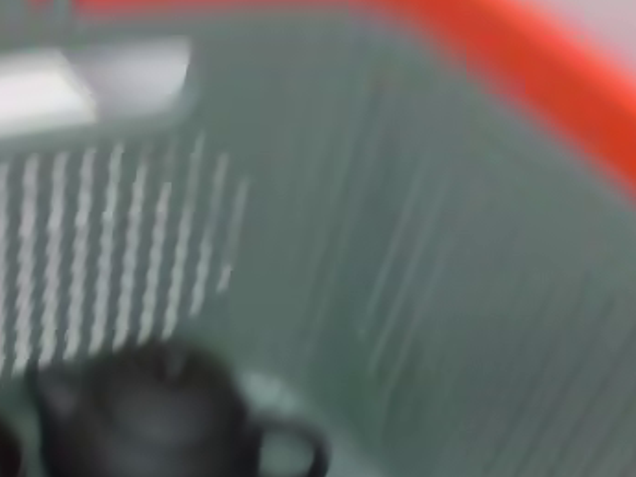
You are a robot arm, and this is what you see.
**Question:** Find the depth of the dark teapot located at (166,439). (in inches) No need to be exact. Format: JSON
**Answer:** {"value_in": 15}

**Question:** Find the bin and give the pixel. Format: JSON
**Answer:** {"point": [434, 337]}

